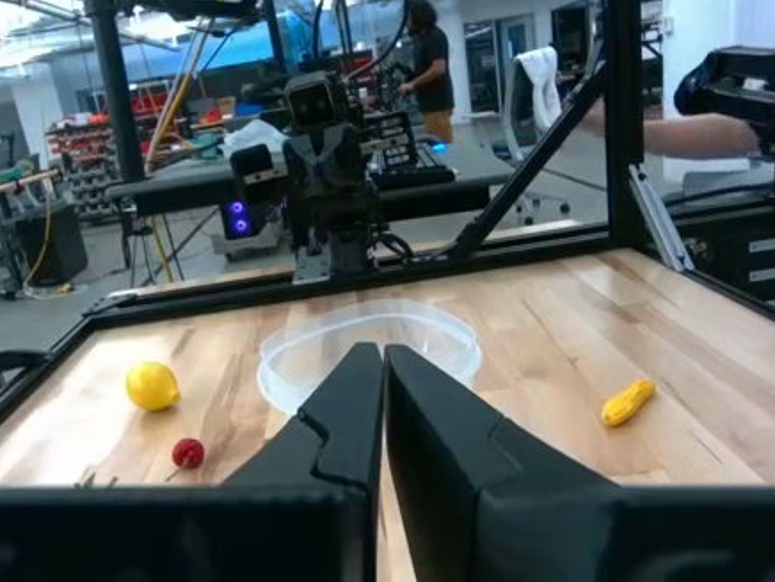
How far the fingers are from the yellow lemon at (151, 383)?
About 44.2 cm.
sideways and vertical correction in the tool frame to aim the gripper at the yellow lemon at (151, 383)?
Left by 16.8 cm, down by 21.5 cm.
